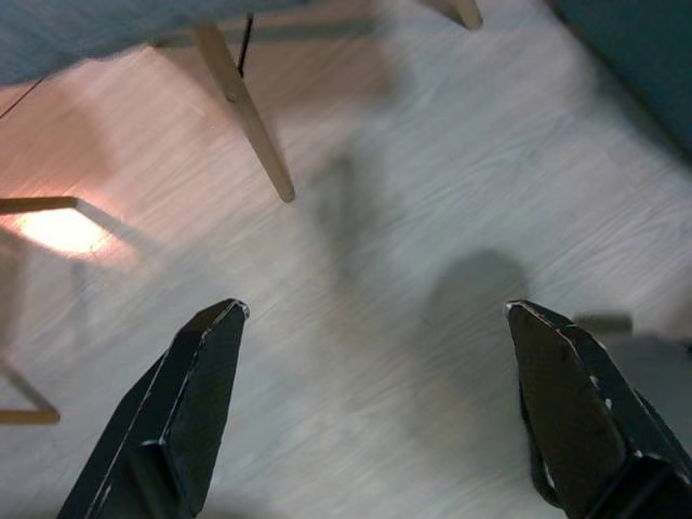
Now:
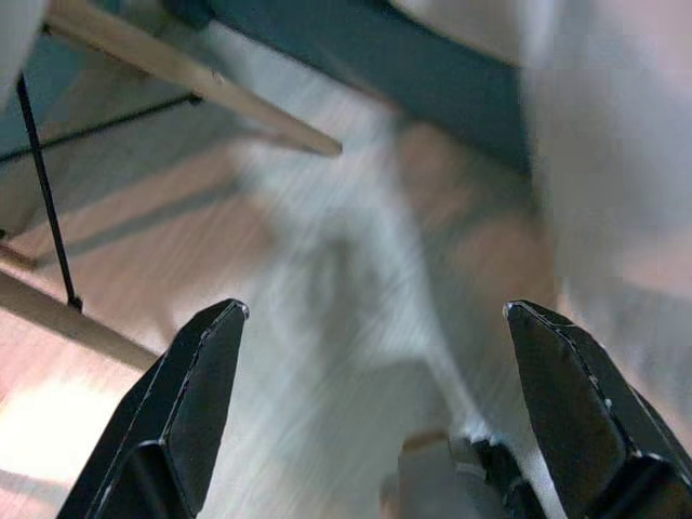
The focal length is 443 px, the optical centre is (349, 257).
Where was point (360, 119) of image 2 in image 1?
[509, 1]
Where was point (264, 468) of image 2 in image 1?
[323, 276]
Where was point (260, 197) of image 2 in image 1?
[389, 45]
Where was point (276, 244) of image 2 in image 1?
[390, 95]
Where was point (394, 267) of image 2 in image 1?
[488, 149]
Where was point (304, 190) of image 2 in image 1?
[433, 53]
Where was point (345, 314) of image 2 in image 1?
[431, 175]
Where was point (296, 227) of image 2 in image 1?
[414, 85]
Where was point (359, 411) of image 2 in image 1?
[416, 257]
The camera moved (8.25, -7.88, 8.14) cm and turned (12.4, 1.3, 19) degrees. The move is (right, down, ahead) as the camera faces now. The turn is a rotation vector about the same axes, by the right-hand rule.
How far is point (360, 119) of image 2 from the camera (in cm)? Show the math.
In image 1: (509, 1)
Lens distortion: small
Without the rotation = (509, 1) rotated by (-12.4, -1.3, -19) degrees = (415, 85)
Disparity in x = 415 - 360 = 55 px
Pixels from centre = 415 - 349 = 66 px
Depth = (focal length * move right - pixels from centre * move ahead) / disparity = (443 * 8.25 - 66 * 8.14) / 55 = (3654.75 - 537.24) / 55 = 3117.51 / 55 = 56.7 cm
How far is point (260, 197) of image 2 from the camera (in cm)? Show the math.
In image 1: (389, 45)
Lens distortion: small
Without the rotation = (389, 45) rotated by (-12.4, -1.3, -19) degrees = (326, 152)
Disparity in x = 326 - 260 = 66 px
Pixels from centre = 326 - 349 = -23 px
Depth = (focal length * move right - pixels from centre * move ahead) / disparity = (443 * 8.25 - (-23) * 8.14) / 66 = (3654.75 - (-187.22)) / 66 = 3841.97 / 66 = 58.2 cm
